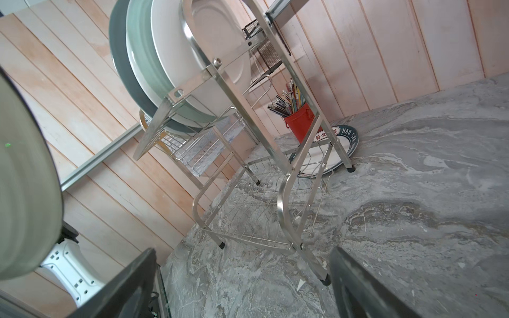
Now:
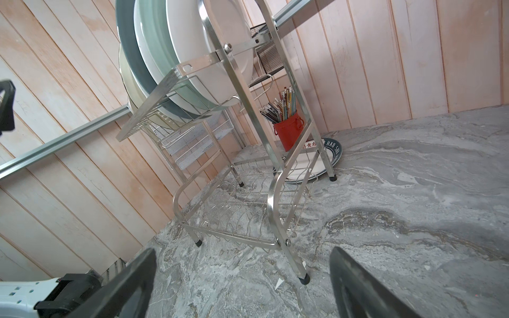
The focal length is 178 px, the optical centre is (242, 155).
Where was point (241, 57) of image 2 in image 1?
[234, 65]
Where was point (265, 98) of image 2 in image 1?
[273, 91]
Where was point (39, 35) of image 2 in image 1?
[59, 70]
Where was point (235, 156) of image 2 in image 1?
[250, 153]
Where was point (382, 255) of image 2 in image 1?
[408, 252]
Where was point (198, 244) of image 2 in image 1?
[221, 246]
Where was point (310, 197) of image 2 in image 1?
[328, 192]
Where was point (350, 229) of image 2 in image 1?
[372, 225]
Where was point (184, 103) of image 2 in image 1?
[185, 120]
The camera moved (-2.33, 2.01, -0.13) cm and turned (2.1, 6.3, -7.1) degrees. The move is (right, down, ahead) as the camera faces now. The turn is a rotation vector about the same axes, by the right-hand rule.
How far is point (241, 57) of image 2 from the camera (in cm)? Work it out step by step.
In image 1: (234, 65)
Lens distortion: small, but non-square pixels can throw off triangulation
Depth by eye ≈ 28.4 cm
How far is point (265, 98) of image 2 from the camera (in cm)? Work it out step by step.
In image 1: (273, 91)
Lens distortion: small
Corrected for the turn = (273, 91) rotated by (-2.1, -6.3, 7.1) degrees = (260, 102)
Shift in x = 260 - 265 = -5 px, too small to triangulate
Depth by eye ≈ 77.2 cm
